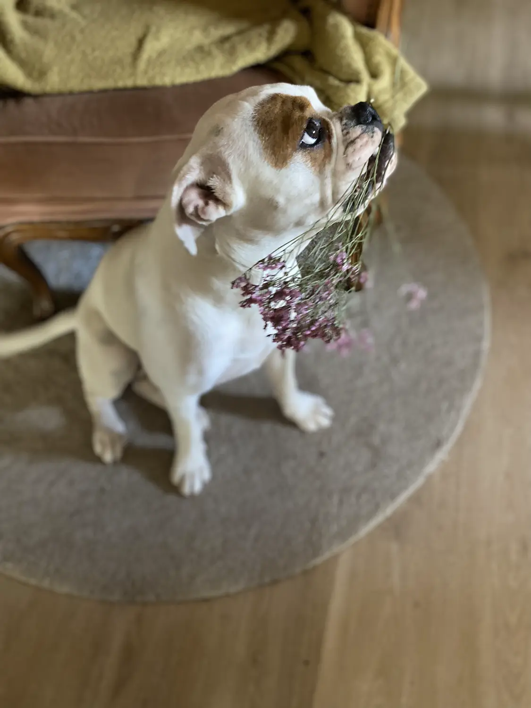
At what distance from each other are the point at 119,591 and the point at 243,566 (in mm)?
301

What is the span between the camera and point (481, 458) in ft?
5.36

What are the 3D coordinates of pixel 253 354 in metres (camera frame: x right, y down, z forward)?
(-0.02, 0.00, 1.25)

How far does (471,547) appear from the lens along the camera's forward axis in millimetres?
1520

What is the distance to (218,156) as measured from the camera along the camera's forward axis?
90cm

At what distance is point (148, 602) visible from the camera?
1.46 meters

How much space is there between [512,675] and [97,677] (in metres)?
0.93

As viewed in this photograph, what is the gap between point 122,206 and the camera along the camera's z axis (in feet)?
4.64

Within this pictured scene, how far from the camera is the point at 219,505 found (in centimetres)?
158

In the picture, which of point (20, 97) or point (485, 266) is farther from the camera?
point (485, 266)

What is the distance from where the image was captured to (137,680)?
1.39m

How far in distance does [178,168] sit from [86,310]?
564mm

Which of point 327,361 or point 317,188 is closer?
point 317,188

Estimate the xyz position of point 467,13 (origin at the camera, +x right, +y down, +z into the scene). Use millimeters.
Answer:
(862, -1447, 2615)

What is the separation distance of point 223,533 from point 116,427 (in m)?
0.40

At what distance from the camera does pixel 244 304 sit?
3.19 ft

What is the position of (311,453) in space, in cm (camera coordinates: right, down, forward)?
(12, 27, 164)

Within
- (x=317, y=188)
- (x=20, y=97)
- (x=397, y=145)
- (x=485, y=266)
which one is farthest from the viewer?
(x=485, y=266)

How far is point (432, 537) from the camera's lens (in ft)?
5.03

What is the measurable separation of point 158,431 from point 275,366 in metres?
0.42

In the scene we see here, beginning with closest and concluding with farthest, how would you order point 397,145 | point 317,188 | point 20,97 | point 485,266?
point 317,188 < point 20,97 < point 397,145 < point 485,266

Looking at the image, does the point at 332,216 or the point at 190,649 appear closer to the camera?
the point at 332,216

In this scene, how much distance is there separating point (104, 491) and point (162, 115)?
94cm
